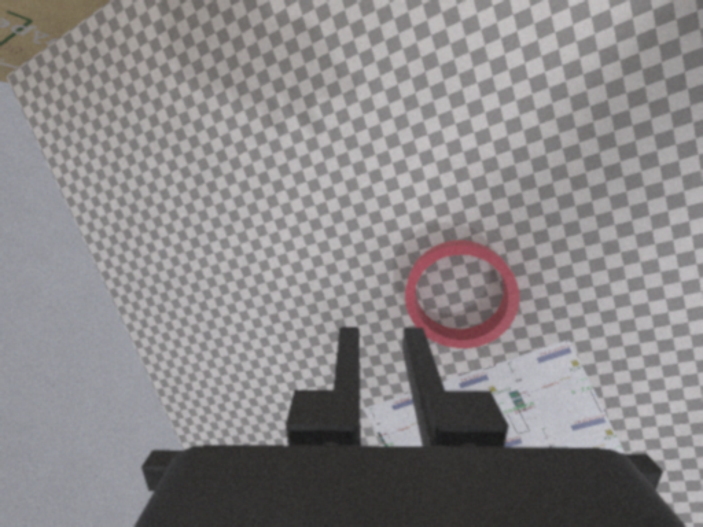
Input: Given point (640, 146) and point (702, 467), return the one closer to the camera.
Output: point (640, 146)
Input: How far from the camera would you say point (18, 51) is in centimetres? Just the number.
Output: 34.1
Input: Say whether point (247, 242) sits closer to the lens than point (434, 338) does.
Output: no
